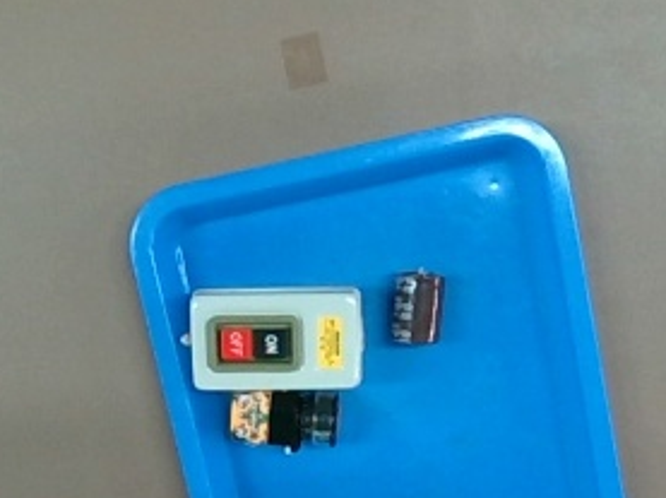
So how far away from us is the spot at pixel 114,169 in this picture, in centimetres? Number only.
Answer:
58.8
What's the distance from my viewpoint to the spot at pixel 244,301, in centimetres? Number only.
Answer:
53.7
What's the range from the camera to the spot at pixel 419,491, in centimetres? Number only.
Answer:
58.9
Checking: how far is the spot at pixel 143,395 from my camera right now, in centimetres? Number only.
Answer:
59.1
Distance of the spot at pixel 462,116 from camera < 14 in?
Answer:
no
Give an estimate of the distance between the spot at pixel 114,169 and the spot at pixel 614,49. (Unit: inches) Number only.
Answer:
12.3
